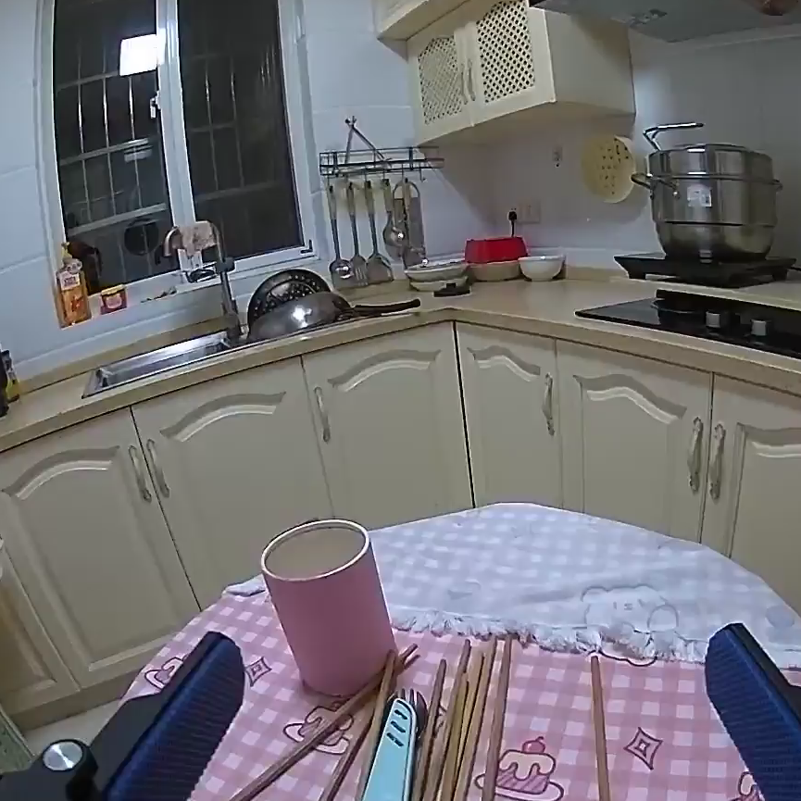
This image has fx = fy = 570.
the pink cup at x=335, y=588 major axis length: 5.2 inches
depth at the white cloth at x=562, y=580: 19.6 inches
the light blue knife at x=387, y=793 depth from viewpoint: 12.0 inches
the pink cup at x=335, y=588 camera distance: 14.2 inches
